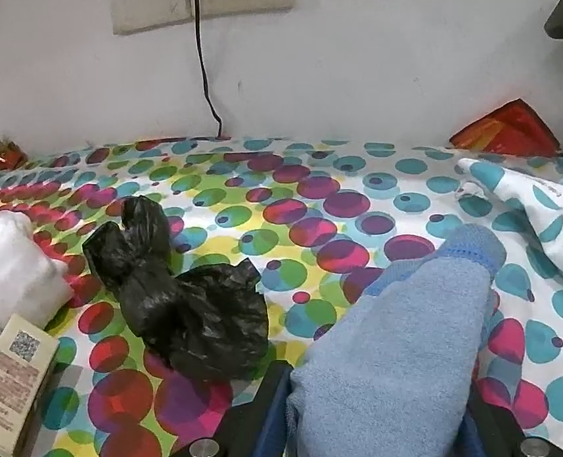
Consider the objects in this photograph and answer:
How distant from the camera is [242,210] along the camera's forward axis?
268 millimetres

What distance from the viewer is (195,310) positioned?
0.169 meters

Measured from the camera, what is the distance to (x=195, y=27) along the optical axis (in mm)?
307

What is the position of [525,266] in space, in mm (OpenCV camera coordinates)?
(125, 18, 182)

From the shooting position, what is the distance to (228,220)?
0.262 metres

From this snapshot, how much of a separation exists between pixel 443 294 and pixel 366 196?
168mm

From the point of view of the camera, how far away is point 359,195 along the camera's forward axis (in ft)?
0.874

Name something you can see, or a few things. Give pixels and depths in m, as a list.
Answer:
- polka-dot cloth [263, 190]: 0.287 m
- knotted plastic bag [184, 295]: 0.167 m
- rolled terry towel [395, 347]: 0.095 m

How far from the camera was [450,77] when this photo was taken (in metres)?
0.286

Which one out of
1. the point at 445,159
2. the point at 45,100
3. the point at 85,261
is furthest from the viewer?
the point at 45,100

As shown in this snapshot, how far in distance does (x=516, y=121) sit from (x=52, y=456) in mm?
368

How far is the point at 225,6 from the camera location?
292 mm

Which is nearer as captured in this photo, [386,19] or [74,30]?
[386,19]

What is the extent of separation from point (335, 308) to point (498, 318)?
0.077 meters

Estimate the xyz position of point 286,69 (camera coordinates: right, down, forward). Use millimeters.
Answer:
(0, -131, 318)

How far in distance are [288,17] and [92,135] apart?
24.3 cm

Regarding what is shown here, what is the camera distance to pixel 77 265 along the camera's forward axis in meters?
0.246

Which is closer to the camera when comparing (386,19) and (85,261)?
(85,261)
